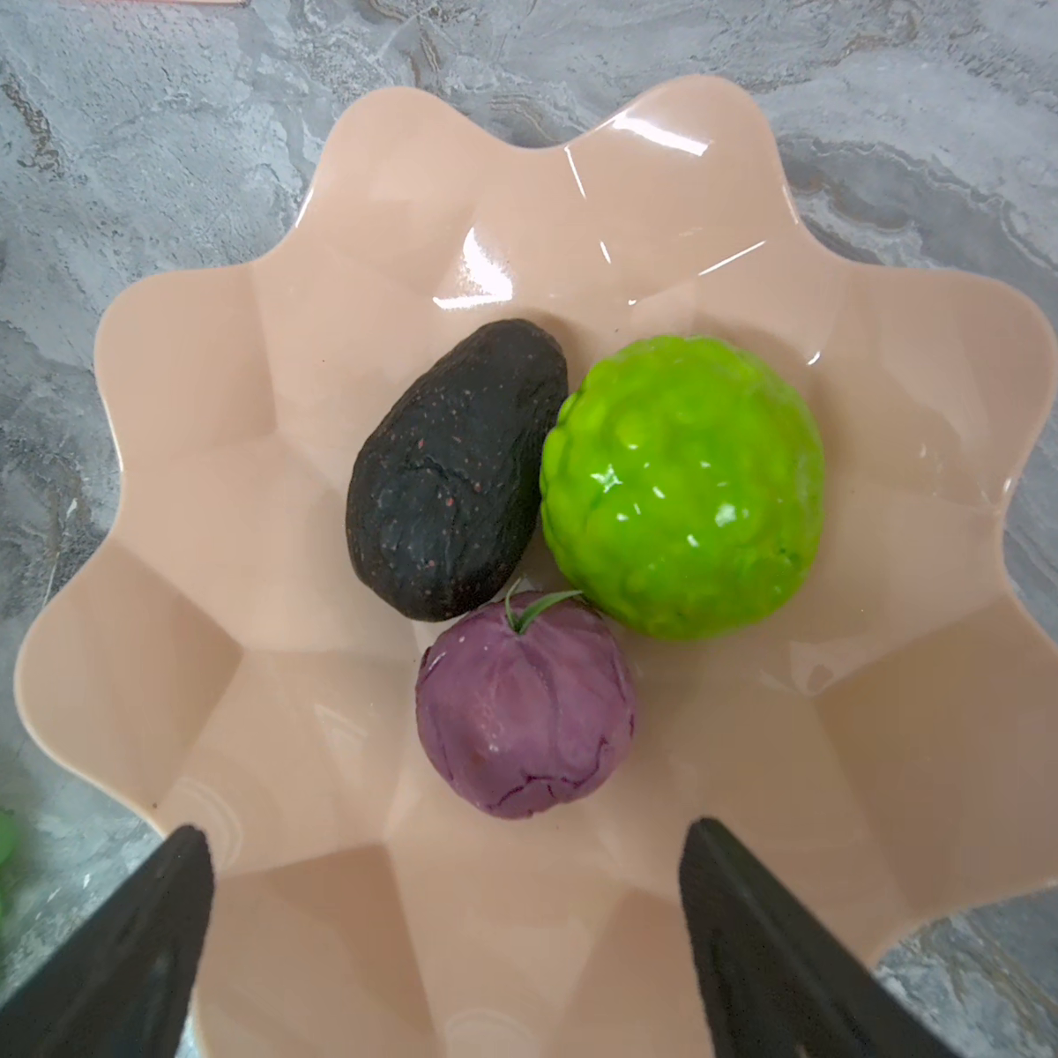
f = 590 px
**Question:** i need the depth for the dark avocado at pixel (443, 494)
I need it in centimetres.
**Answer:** 16 cm.

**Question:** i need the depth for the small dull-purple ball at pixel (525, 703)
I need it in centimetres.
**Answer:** 14 cm.

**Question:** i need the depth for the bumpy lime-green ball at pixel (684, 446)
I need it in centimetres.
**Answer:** 13 cm.

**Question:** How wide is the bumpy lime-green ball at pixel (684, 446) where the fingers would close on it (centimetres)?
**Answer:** 7 cm or so.

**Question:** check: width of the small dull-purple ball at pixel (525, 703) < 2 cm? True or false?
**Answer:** false

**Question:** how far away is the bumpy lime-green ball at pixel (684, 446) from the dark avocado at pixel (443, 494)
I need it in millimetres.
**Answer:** They're about 62 mm apart.

